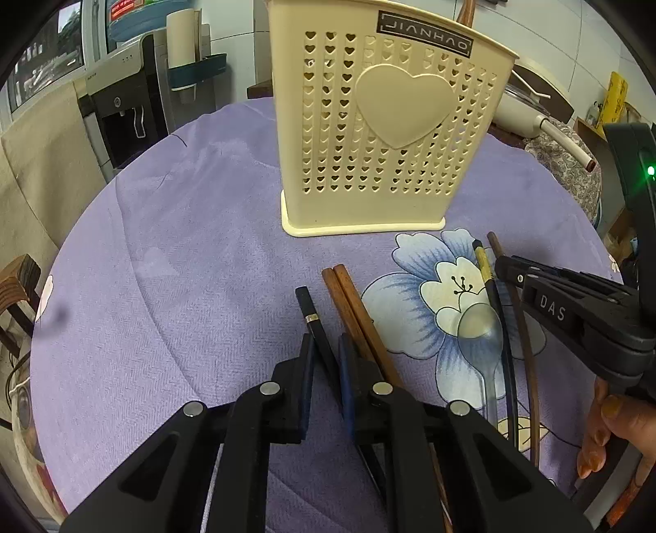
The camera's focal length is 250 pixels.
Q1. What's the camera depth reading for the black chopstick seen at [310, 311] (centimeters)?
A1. 13.8 cm

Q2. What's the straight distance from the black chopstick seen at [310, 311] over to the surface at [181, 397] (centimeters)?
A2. 8.7 cm

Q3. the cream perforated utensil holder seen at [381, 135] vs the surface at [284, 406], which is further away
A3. the cream perforated utensil holder seen at [381, 135]

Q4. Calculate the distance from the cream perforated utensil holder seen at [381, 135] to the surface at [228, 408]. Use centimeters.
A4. 14.4 cm

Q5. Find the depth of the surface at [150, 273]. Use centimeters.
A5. 14.8 cm

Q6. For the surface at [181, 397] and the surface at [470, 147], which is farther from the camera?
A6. the surface at [470, 147]

